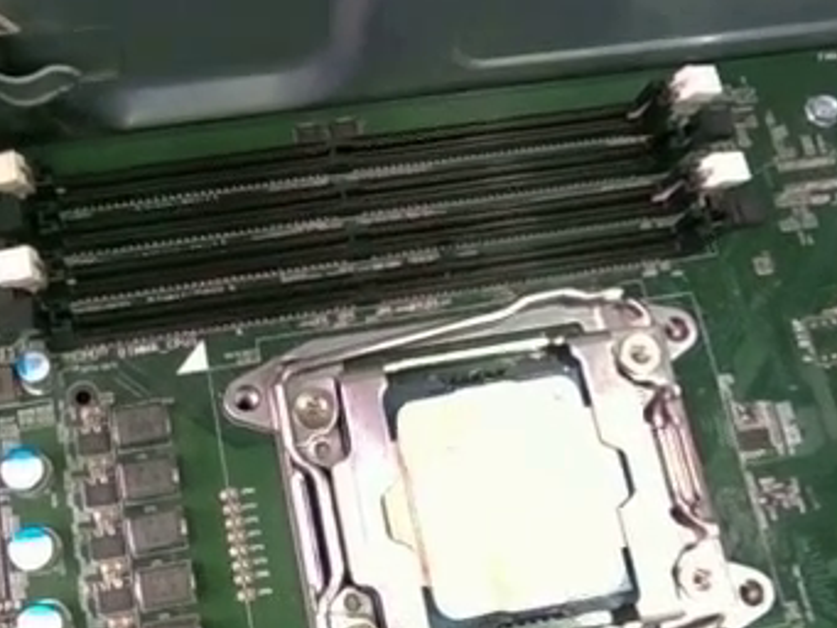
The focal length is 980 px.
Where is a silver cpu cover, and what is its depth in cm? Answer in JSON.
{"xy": [494, 482], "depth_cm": 19.0}
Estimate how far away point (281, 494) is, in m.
0.194
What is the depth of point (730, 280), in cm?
21.5
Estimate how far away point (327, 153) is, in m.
0.211
